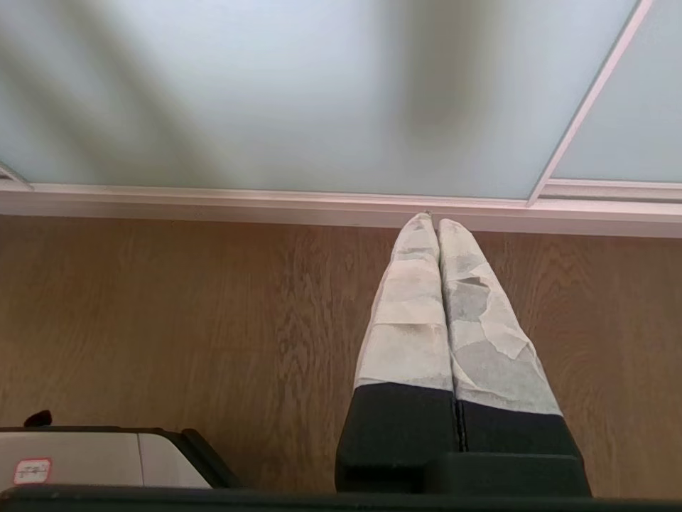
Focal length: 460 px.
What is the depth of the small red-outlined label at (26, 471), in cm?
40.9
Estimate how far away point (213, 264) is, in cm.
78.8
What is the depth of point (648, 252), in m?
0.83
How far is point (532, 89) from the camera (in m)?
0.52
